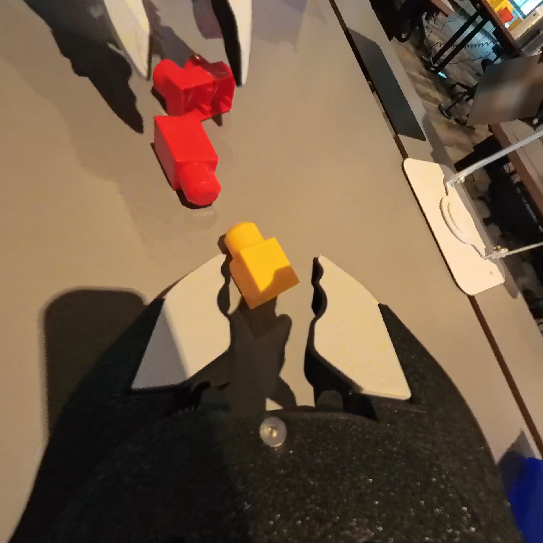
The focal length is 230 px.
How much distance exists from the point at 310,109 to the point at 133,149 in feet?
0.76

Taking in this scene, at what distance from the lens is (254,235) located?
0.16 meters

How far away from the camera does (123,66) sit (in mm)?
194

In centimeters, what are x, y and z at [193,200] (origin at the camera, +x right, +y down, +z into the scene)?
(-5.7, -5.2, 16.6)

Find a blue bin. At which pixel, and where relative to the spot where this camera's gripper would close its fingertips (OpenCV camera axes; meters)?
[526, 493], offset (0.246, 0.225, 0.077)

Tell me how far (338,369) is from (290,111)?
30.7 cm

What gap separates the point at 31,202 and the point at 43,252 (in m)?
0.03

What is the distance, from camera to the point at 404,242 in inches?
11.50

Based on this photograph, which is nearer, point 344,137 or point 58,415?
point 58,415

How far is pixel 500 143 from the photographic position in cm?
119.2

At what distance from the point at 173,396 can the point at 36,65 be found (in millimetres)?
252

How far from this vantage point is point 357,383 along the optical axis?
6.2 cm

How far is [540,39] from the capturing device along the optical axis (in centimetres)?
239.2

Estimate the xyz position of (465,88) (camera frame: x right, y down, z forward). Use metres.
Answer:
(3.103, -2.914, 3.636)

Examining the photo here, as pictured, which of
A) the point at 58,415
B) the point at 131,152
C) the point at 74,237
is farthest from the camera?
the point at 131,152

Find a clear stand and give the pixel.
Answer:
(452, 223)

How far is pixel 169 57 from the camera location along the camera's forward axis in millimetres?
220

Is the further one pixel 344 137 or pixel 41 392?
pixel 344 137

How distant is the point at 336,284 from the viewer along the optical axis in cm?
9.9
